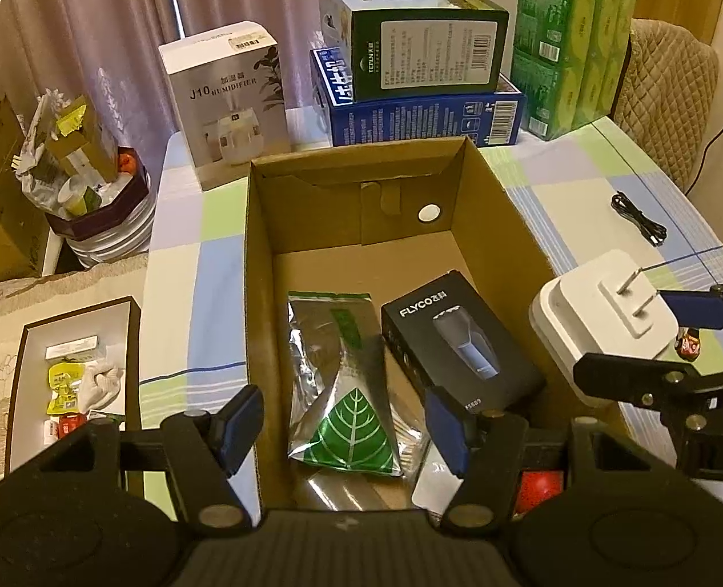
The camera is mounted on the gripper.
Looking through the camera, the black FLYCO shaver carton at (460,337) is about 32.3cm away.
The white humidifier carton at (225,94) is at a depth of 44.8cm.
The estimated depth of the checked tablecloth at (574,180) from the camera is 55.3cm.
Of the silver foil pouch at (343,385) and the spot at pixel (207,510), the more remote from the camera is the silver foil pouch at (343,385).
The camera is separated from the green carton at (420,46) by 45.1cm.
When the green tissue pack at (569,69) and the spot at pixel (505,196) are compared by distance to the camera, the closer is the spot at pixel (505,196).
